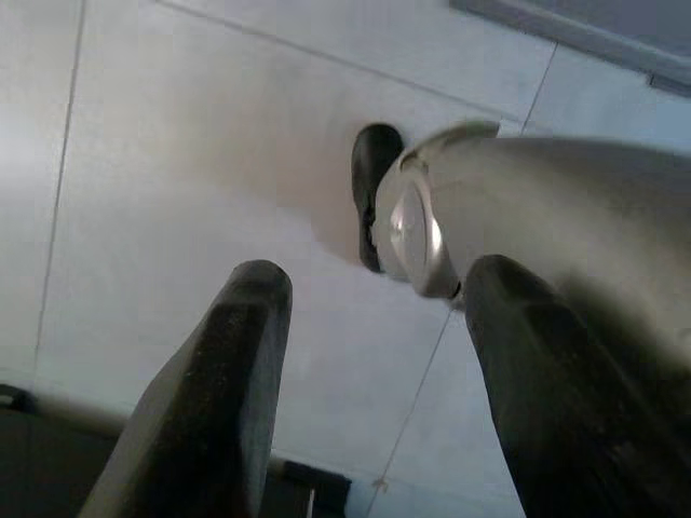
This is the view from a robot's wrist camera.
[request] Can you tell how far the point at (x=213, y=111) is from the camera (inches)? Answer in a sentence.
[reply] The depth of the point at (x=213, y=111) is 22.6 in.
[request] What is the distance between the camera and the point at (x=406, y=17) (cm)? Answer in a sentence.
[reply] The point at (x=406, y=17) lies at roughly 54.6 cm from the camera.
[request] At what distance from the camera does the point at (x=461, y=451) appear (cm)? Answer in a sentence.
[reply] The distance from the camera to the point at (x=461, y=451) is 71.0 cm.
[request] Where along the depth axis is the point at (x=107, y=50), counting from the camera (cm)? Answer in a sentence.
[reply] Measured from the camera, the point at (x=107, y=50) is 55.4 cm away.
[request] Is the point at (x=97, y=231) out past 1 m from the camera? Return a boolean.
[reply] false
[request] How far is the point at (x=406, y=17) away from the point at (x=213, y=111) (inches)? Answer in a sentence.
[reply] The actual distance between the point at (x=406, y=17) and the point at (x=213, y=111) is close to 10.8 in.
